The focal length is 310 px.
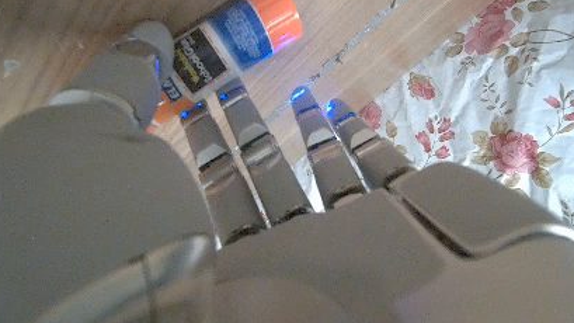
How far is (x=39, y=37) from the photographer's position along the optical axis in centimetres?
10.5

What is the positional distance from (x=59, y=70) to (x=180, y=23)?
5.0 cm

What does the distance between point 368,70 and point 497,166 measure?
0.225m

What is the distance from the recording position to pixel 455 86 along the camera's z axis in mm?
450

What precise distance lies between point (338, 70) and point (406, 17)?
76 mm

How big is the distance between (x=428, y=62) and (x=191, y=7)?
17.05 inches

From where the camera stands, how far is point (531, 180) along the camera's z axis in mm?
407

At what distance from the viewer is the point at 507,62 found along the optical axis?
1.352 ft

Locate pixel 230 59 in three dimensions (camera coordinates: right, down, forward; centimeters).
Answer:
(-2.4, -3.9, 12.9)

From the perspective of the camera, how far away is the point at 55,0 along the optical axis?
0.321 feet

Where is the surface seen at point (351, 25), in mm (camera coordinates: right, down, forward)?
(49, -96, 234)

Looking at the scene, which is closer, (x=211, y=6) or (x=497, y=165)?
(x=211, y=6)

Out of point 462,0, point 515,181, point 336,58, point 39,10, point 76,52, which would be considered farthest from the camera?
point 515,181

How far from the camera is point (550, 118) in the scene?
1.283ft

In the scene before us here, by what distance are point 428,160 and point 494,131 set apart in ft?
0.302

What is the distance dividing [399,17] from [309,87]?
0.326 ft

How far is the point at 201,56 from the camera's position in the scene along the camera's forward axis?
0.127 meters

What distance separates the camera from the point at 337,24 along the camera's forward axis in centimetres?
22.0

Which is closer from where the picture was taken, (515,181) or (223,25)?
(223,25)

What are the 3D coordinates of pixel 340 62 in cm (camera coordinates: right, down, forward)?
(4.8, -8.3, 27.8)

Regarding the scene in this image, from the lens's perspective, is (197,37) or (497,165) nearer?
(197,37)

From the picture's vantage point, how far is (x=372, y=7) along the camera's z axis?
22.7 cm

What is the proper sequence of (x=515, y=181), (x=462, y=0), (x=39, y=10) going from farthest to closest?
(x=515, y=181) > (x=462, y=0) > (x=39, y=10)
